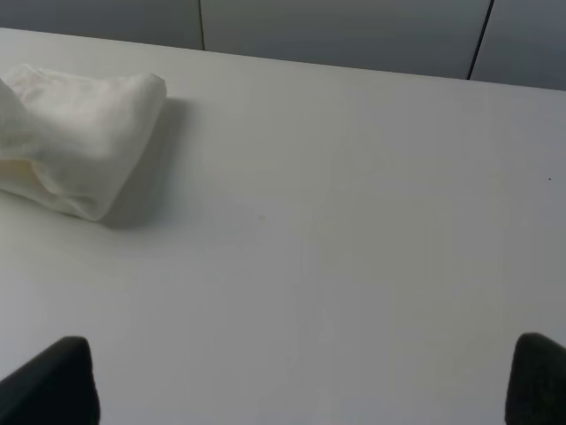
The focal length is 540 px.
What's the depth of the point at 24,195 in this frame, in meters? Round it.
0.47 meters
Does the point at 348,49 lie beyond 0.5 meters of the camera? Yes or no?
yes
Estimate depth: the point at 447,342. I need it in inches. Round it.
16 inches
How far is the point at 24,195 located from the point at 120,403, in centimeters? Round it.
21 centimeters
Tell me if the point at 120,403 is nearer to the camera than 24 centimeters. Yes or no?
no
